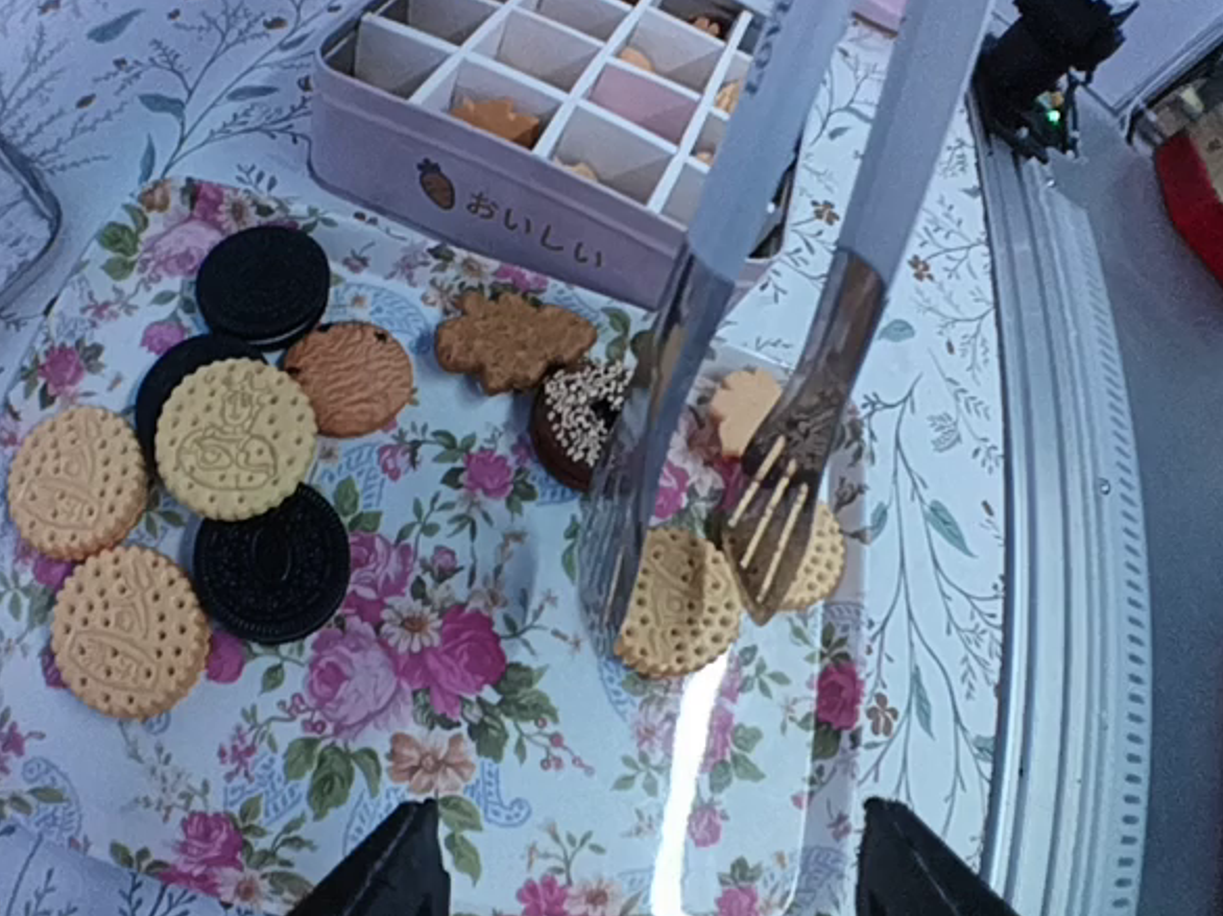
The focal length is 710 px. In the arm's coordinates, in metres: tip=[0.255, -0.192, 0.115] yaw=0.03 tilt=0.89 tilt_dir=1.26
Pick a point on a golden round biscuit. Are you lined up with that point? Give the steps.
Golden round biscuit: at (78, 487)
Going straight down, the gripper lands at: (507, 790)
Error right in the image ≈ -0.136 m
Error up in the image ≈ 0.070 m
Image right, in the arm's axes = (cos(yaw), sin(yaw)) = (cos(0.03), sin(0.03)) = (1.000, 0.030)
Image up, in the arm's axes = (-sin(yaw), cos(yaw)) = (-0.030, 1.000)
Move = error right × image right + error up × image up = -0.136 × (1.000, 0.030) + 0.070 × (-0.030, 1.000) = (-0.138, 0.066) m
Target = tip + move = (0.255, -0.192) + (-0.138, 0.066) = (0.117, -0.126) m
Length of the move = √((-0.138)² + 0.066²) = 0.153 m
Lined up (within 0.02 m)? 0.153 ≥ 0.02, so no
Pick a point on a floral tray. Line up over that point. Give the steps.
Floral tray: at (629, 816)
Going straight down, the gripper lands at: (507, 790)
Error right in the image ≈ 0.038 m
Error up in the image ≈ -0.008 m
Image right, in the arm's axes = (cos(yaw), sin(yaw)) = (cos(0.03), sin(0.03)) = (1.000, 0.030)
Image up, in the arm's axes = (-sin(yaw), cos(yaw)) = (-0.030, 1.000)
Move = error right × image right + error up × image up = 0.038 × (1.000, 0.030) + (-0.008) × (-0.030, 1.000) = (0.038, -0.007) m
Target = tip + move = (0.255, -0.192) + (0.038, -0.007) = (0.293, -0.199) m
Length of the move = √(0.038² + (-0.007)²) = 0.039 m
Lined up before the move (within 0.02 m)? 0.039 ≥ 0.02, so no
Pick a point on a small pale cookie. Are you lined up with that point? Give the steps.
Small pale cookie: at (128, 622)
Going straight down, the gripper lands at: (507, 790)
Error right in the image ≈ -0.112 m
Error up in the image ≈ 0.035 m
Image right, in the arm's axes = (cos(yaw), sin(yaw)) = (cos(0.03), sin(0.03)) = (1.000, 0.030)
Image up, in the arm's axes = (-sin(yaw), cos(yaw)) = (-0.030, 1.000)
Move = error right × image right + error up × image up = -0.112 × (1.000, 0.030) + 0.035 × (-0.030, 1.000) = (-0.113, 0.032) m
Target = tip + move = (0.255, -0.192) + (-0.113, 0.032) = (0.142, -0.160) m
Length of the move = √((-0.113)² + 0.032²) = 0.117 m
Lined up (within 0.02 m)? 0.117 ≥ 0.02, so no
